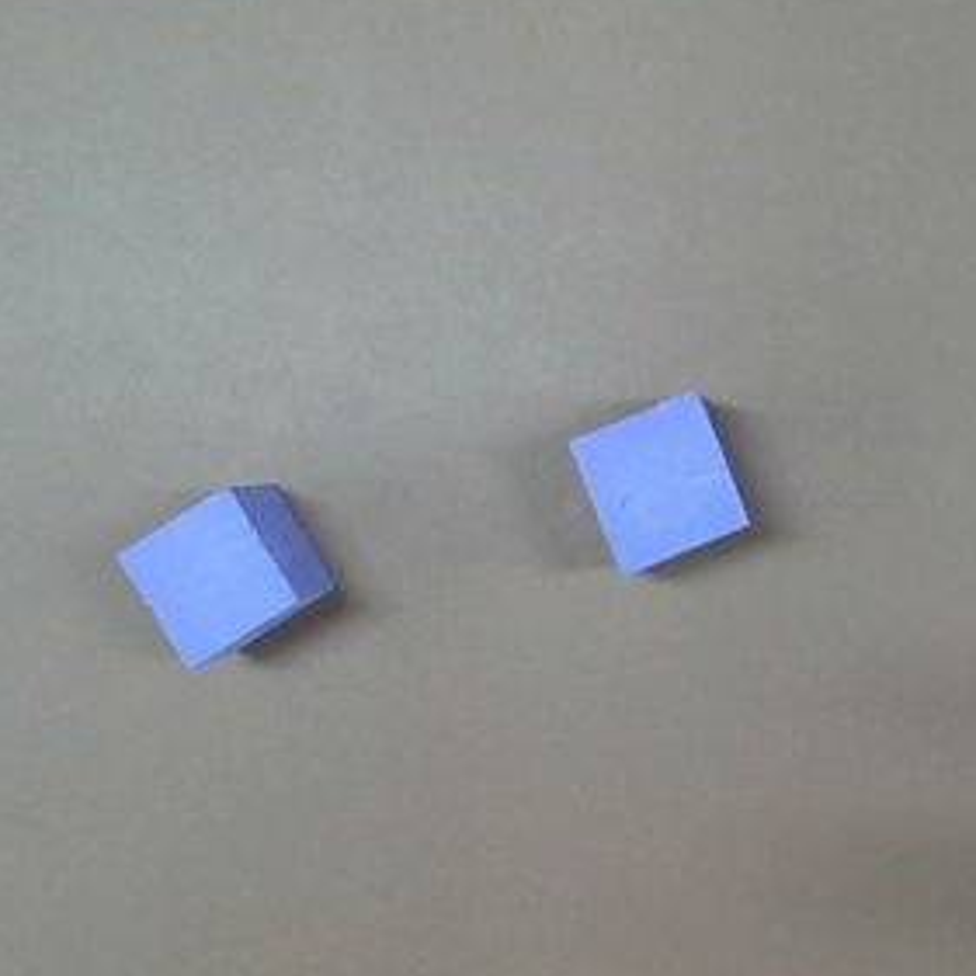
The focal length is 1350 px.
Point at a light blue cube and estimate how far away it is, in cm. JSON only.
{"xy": [230, 567], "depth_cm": 58.4}
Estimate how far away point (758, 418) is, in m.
0.626
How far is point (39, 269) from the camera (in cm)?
62.8
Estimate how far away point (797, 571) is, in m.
0.634
